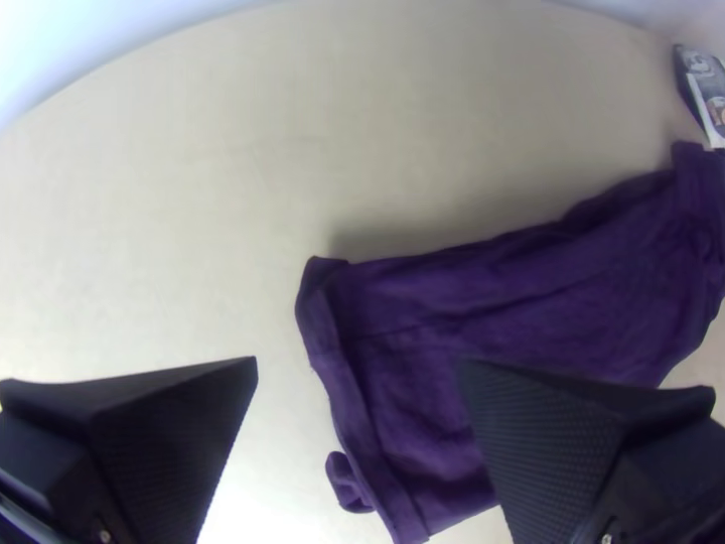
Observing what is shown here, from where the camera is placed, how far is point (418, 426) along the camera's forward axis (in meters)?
0.157

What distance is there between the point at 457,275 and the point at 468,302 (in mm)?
15

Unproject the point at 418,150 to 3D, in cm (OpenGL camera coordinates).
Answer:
(3.8, 8.1, -22.0)

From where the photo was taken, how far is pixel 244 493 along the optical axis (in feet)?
0.563

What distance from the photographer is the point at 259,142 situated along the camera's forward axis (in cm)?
20.6

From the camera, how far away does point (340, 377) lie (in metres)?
0.154

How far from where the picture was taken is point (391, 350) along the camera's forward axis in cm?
16.4

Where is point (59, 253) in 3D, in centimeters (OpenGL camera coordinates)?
(-21.1, 1.4, -17.4)

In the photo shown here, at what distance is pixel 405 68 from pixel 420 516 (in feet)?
0.964

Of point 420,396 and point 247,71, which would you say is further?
point 247,71

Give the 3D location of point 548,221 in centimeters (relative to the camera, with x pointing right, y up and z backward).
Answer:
(13.7, 3.8, -22.8)

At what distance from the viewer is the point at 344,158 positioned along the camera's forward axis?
21.2 cm

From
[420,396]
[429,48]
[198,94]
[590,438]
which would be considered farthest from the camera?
[429,48]

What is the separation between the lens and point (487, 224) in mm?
220

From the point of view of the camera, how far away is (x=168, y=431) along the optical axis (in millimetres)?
59

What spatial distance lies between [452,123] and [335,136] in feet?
0.281

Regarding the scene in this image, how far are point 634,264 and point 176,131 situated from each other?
33.9 centimetres

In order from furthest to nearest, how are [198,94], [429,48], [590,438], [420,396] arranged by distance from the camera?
1. [429,48]
2. [198,94]
3. [420,396]
4. [590,438]

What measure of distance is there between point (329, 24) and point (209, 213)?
18.2cm

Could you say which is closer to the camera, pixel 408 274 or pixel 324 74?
pixel 408 274

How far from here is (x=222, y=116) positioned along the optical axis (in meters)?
0.205

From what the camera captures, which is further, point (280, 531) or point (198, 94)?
point (198, 94)
